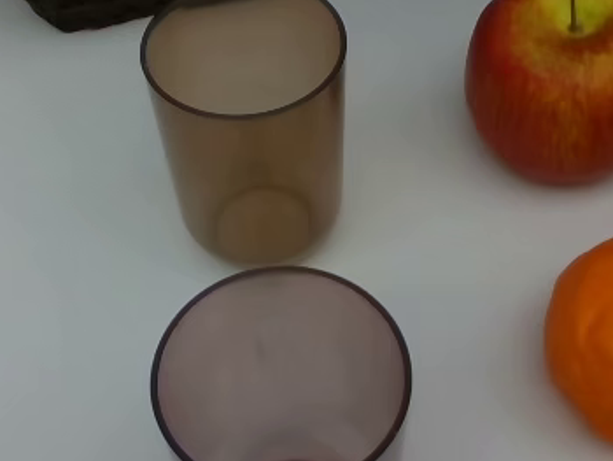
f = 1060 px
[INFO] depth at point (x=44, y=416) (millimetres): 391
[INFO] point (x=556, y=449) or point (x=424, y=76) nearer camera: point (x=556, y=449)
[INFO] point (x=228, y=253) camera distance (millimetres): 429
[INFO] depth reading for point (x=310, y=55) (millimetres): 391
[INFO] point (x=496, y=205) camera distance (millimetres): 460
